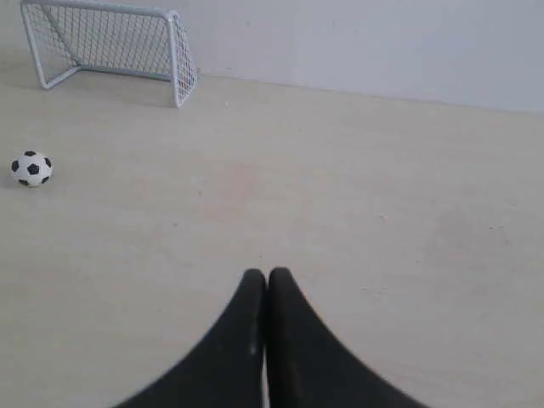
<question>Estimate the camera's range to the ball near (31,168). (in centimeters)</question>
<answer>40.5</answer>
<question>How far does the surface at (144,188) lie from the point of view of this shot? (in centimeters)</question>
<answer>43.4</answer>
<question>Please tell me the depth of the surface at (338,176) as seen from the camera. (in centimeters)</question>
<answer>47.6</answer>
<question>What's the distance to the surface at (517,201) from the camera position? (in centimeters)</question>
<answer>45.7</answer>
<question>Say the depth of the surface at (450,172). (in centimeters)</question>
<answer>49.6</answer>
